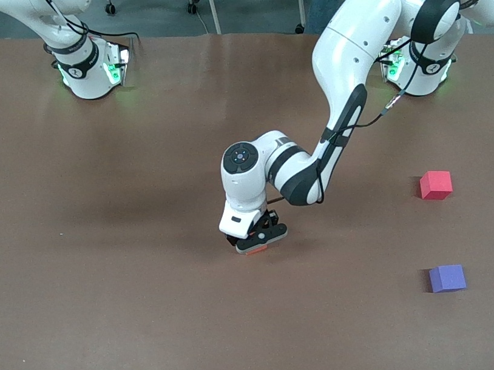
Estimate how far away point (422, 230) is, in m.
1.123
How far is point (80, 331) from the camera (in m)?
1.038
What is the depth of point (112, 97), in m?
1.294
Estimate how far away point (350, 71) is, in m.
0.709
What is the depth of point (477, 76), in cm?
130.4
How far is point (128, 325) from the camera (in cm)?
104.3
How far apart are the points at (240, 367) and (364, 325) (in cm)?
33.5
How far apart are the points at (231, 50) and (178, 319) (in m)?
0.889
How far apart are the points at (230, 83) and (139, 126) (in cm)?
32.3
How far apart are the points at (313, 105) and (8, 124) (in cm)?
96.8
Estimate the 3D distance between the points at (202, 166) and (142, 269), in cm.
35.0
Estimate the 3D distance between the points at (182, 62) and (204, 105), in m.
0.197
